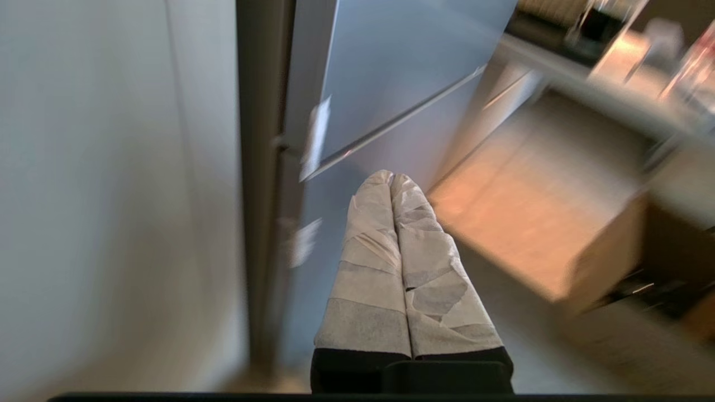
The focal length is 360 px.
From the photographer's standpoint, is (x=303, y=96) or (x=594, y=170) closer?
(x=303, y=96)

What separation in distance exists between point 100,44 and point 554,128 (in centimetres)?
263.8

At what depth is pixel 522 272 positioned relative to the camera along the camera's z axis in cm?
147.7

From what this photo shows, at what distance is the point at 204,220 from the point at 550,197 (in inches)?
72.66

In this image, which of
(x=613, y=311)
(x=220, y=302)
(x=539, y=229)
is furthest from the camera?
(x=539, y=229)

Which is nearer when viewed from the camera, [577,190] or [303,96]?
[303,96]

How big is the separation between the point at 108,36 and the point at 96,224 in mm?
173

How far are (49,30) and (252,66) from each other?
0.190m

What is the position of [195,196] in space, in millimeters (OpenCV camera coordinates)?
(-183, -10, 423)

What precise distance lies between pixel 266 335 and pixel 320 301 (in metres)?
0.137

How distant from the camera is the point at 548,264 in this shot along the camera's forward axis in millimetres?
1538

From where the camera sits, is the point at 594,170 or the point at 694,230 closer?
the point at 694,230

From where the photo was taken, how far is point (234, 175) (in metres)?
0.458

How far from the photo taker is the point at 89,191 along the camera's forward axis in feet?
1.028

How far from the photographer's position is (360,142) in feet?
1.698

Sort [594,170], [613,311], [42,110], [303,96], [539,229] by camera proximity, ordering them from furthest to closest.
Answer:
[594,170]
[539,229]
[613,311]
[303,96]
[42,110]

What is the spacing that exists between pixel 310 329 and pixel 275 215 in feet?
1.482

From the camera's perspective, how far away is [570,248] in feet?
5.369

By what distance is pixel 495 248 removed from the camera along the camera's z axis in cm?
154.0

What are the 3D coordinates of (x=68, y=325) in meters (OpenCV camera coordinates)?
(-0.299, 0.127, 0.384)

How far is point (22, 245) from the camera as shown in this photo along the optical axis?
29.6 cm

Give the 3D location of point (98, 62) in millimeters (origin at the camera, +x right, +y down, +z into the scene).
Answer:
(-181, -101, 260)

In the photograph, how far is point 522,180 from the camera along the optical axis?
1.925m
